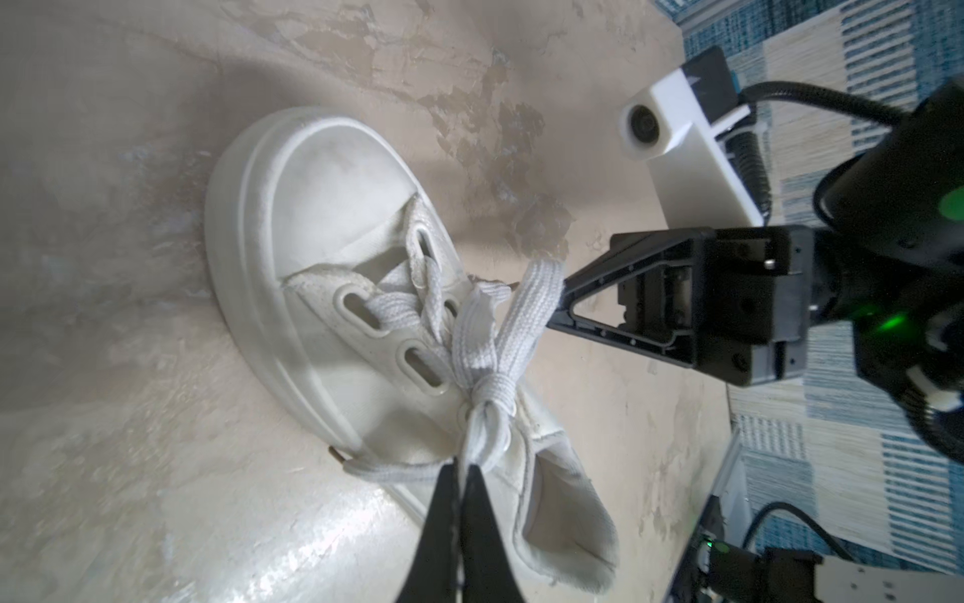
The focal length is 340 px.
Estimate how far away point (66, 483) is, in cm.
11.2
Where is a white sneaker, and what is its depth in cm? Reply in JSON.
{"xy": [343, 285], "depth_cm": 12.3}
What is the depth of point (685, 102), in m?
0.161
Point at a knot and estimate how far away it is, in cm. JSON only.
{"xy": [493, 390], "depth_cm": 11.7}
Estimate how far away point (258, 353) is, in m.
0.134
